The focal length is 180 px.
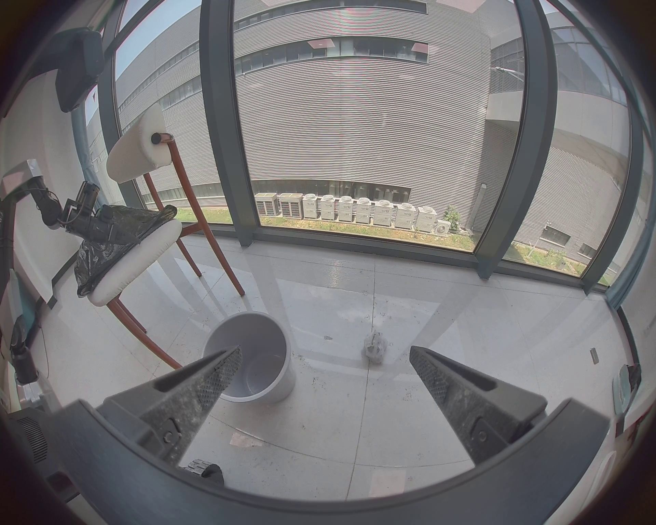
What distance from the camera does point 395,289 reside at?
31.37 inches

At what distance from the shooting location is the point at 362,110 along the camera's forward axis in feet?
2.040

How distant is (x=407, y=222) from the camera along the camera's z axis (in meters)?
0.912

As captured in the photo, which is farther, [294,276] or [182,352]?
[294,276]

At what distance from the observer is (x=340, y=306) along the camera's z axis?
0.740 metres

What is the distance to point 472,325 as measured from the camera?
619 millimetres

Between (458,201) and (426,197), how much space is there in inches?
7.14

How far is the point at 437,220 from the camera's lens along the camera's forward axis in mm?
859

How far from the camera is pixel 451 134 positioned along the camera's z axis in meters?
0.577

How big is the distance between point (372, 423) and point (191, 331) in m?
0.776

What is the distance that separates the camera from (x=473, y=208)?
2.478ft

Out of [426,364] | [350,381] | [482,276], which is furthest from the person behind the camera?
[482,276]

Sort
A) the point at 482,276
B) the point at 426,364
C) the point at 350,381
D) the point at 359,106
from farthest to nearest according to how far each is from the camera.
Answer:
the point at 482,276 > the point at 359,106 > the point at 350,381 > the point at 426,364

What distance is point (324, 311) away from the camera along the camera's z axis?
0.722 meters

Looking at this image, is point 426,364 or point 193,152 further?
point 193,152

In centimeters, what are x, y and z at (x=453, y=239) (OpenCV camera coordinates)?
(74.9, -14.1, 89.6)

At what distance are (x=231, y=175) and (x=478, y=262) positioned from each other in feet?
4.810

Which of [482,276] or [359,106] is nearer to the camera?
[359,106]

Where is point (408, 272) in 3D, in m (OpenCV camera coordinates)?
(0.431, 0.047, 0.881)

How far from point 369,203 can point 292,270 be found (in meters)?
0.535

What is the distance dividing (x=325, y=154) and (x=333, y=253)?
0.526m

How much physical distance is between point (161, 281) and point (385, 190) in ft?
4.586

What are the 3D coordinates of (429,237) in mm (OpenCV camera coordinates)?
(598, -149, 933)
